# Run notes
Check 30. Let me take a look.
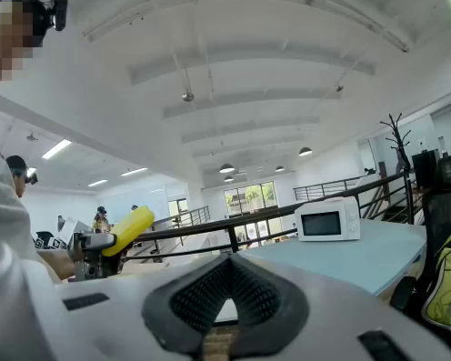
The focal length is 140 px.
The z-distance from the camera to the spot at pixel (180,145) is 477 cm.
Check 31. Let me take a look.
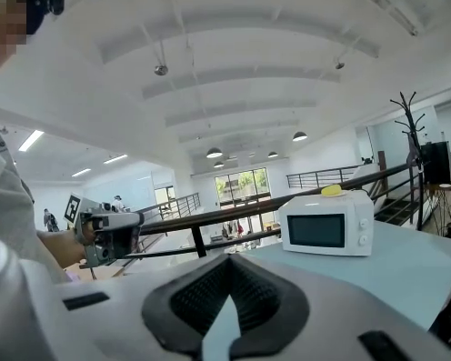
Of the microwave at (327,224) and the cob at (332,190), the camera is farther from the cob.
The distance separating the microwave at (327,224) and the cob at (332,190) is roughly 21 cm.
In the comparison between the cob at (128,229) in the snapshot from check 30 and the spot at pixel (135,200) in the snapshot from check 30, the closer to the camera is the cob at (128,229) in the snapshot from check 30.
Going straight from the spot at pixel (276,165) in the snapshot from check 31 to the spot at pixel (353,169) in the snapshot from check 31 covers 385 cm.
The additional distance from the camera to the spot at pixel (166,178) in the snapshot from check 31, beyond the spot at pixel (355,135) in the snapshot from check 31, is 208 cm.
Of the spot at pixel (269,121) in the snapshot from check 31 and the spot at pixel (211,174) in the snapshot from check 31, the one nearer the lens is the spot at pixel (269,121) in the snapshot from check 31.
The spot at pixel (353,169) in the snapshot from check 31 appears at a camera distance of 344 cm.
